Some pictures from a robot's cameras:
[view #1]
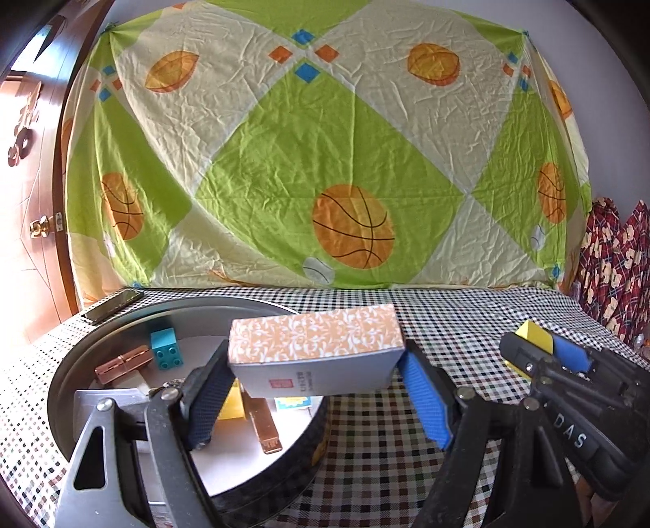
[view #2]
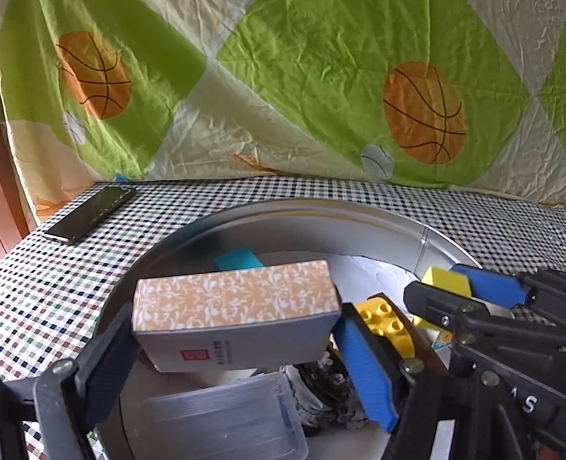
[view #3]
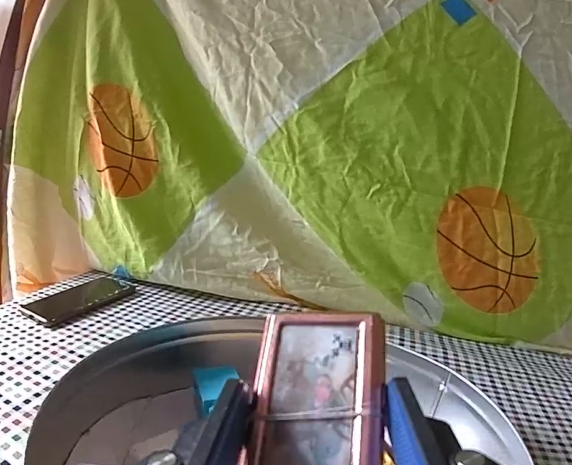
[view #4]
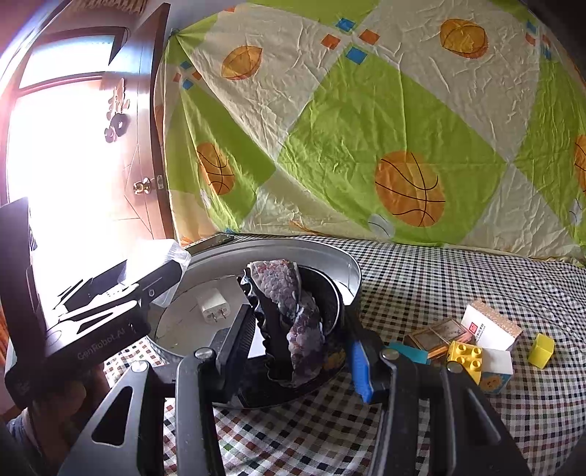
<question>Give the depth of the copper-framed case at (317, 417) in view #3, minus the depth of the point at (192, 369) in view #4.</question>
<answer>1.6 inches.</answer>
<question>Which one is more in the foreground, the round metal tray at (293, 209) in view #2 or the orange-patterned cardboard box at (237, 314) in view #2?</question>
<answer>The orange-patterned cardboard box.</answer>
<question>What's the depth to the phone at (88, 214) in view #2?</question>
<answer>Approximately 14.1 inches.</answer>
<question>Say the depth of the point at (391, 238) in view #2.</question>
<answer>Approximately 10.2 inches.</answer>
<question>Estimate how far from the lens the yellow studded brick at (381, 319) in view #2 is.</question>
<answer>Approximately 7.0 inches.</answer>
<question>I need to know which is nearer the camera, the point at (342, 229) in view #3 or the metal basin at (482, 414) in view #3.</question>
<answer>The metal basin at (482, 414) in view #3.</answer>
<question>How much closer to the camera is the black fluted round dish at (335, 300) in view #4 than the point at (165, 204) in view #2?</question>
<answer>11.9 inches.</answer>
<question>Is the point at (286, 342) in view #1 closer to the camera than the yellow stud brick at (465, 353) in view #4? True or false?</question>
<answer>True.</answer>
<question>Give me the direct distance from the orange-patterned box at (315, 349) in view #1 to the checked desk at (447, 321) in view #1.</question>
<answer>Approximately 13.8 inches.</answer>
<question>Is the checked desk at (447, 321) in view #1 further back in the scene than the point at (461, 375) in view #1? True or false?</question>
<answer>True.</answer>
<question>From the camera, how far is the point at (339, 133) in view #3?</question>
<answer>Approximately 17.5 inches.</answer>
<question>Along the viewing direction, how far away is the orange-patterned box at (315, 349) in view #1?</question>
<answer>Approximately 3.9 inches.</answer>
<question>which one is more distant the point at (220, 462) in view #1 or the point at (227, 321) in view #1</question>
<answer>The point at (227, 321) in view #1.</answer>
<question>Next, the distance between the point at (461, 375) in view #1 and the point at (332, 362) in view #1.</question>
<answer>Approximately 9.2 inches.</answer>
